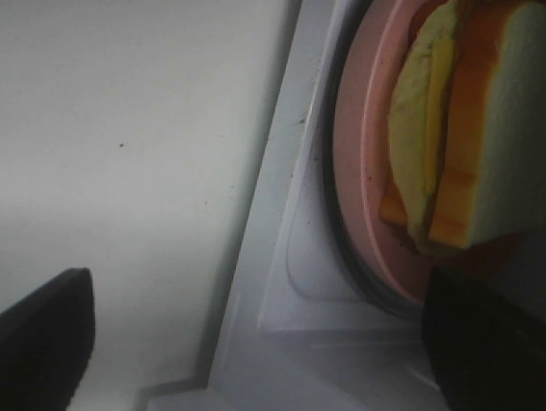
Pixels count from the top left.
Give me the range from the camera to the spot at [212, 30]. Maybe 25.3 cm.
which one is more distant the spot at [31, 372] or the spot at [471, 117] It's the spot at [471, 117].
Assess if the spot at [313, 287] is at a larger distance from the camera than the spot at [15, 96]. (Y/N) Y.
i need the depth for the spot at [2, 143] It's 20.3 cm away.
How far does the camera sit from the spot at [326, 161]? Around 25.3 cm.
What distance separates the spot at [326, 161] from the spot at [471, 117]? That's roughly 7.8 cm.
